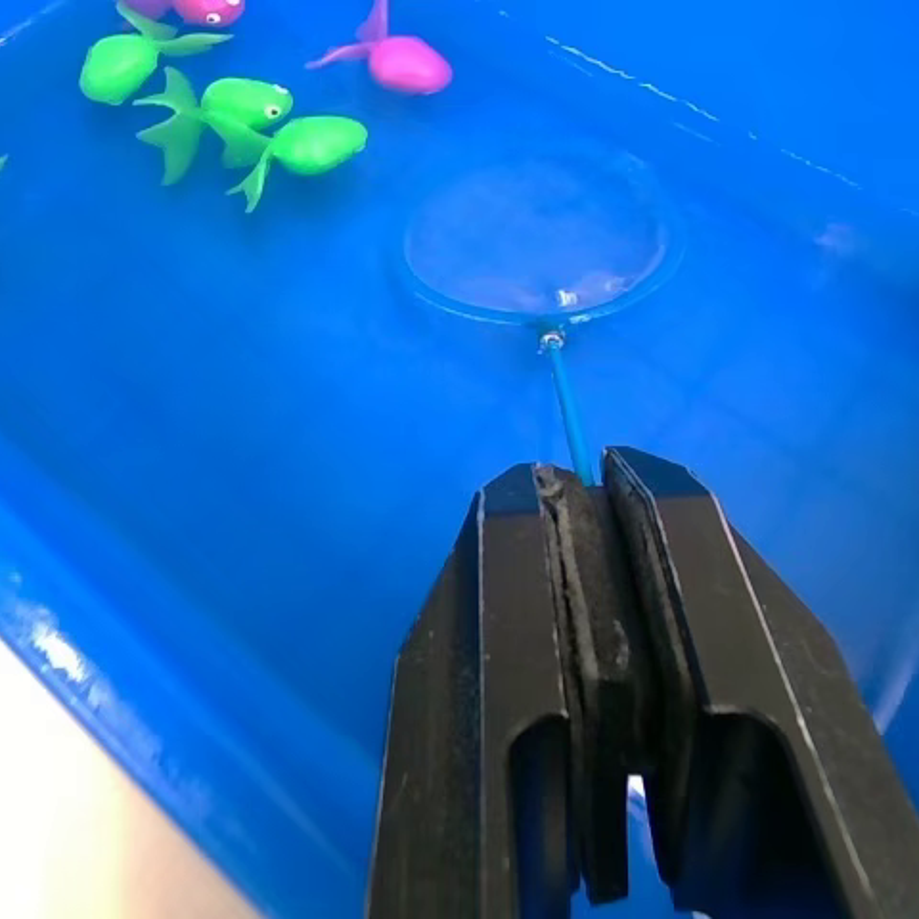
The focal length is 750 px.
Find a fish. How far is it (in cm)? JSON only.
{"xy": [234, 104], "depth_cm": 19.0}
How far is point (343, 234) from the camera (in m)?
0.187
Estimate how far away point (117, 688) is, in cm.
8.8
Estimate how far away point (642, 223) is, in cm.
18.6
